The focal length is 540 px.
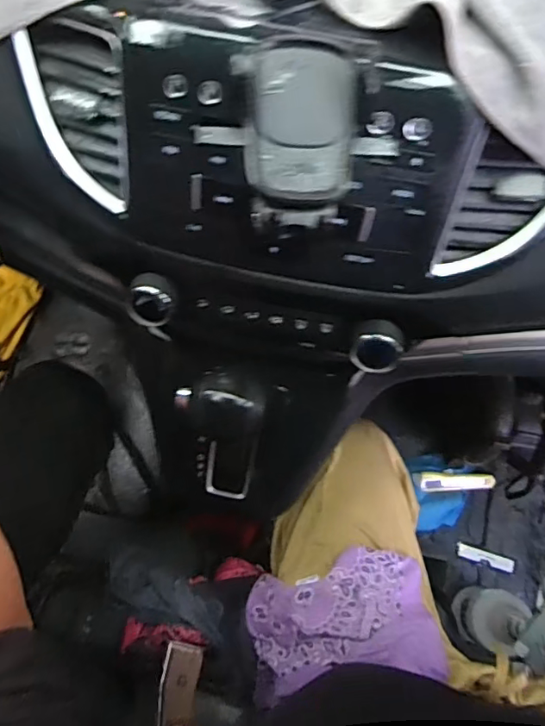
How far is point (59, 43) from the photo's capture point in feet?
1.22

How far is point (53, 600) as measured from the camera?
32.18 inches

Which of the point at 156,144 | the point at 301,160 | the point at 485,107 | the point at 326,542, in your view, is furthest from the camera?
the point at 326,542

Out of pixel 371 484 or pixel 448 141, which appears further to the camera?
pixel 371 484

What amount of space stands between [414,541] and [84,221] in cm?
50.1

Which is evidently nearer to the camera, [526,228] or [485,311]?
[526,228]

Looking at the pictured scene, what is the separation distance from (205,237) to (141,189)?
0.185 ft

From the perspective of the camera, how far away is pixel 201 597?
80.6 cm

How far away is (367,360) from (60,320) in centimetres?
80.9

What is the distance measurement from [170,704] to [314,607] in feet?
0.96

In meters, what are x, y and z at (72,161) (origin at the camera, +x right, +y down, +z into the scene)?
(-0.148, -0.149, 0.402)

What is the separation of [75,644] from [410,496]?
554 mm

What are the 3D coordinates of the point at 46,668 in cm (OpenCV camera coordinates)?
(-32.4, 44.0, 78.1)

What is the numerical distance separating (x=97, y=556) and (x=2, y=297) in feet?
1.71

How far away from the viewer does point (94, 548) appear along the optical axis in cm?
88.2

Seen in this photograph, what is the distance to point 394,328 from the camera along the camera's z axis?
0.43m

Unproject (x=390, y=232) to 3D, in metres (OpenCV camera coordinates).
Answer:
(0.082, -0.091, 0.378)

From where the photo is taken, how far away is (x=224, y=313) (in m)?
0.44

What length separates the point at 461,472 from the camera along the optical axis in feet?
3.16

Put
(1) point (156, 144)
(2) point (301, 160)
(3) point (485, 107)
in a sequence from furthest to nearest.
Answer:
(1) point (156, 144) → (3) point (485, 107) → (2) point (301, 160)

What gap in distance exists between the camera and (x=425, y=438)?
1019mm

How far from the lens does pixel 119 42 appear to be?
34.9 cm

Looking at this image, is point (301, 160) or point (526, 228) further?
point (526, 228)
